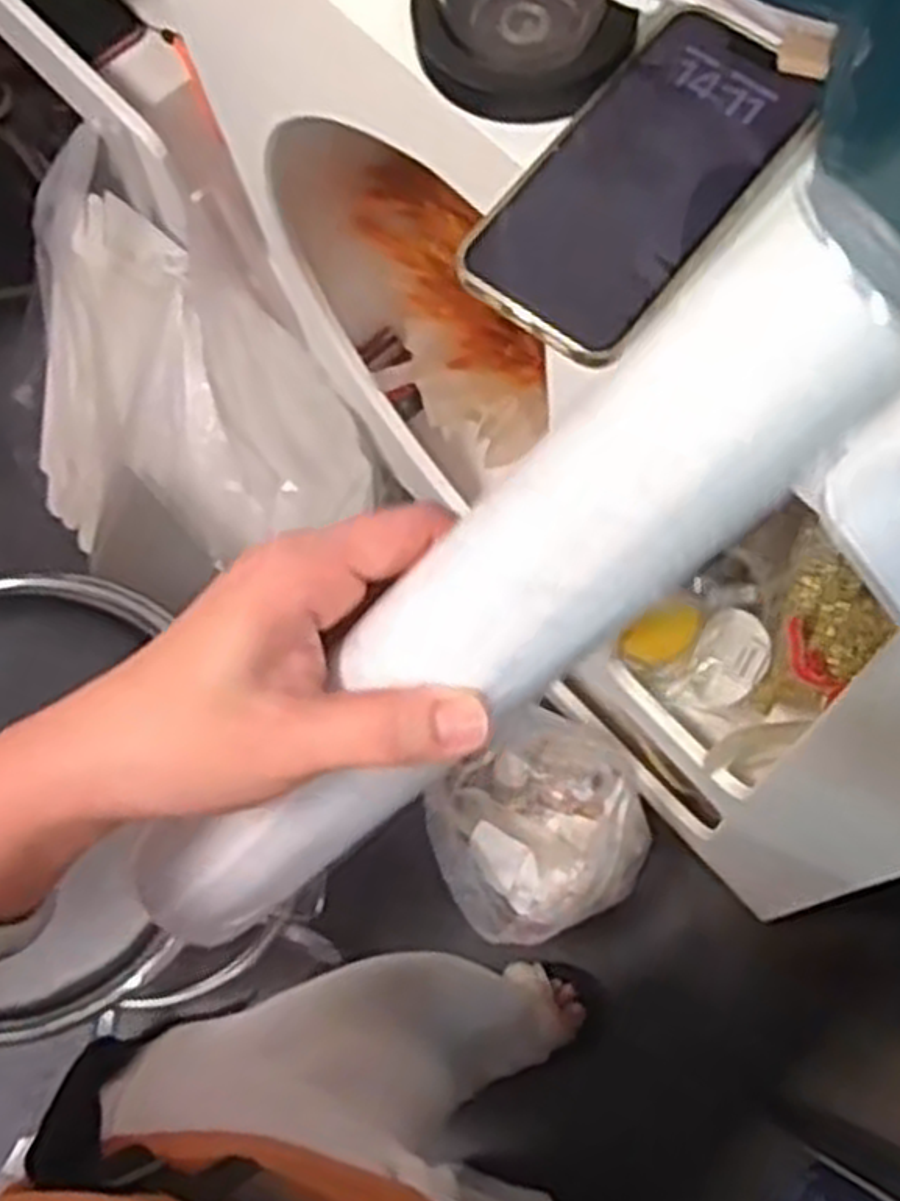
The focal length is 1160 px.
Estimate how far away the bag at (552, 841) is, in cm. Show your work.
Opposite edges: (440, 872), (637, 775)
Physical size ≈ 25.0 cm
Size in pixels = √((637 − 440)² + (872 − 775)²) = 220 px
Depth = focal length × physical size / size in pixels = 1160 × 25.0 / 220 = 131.8 cm
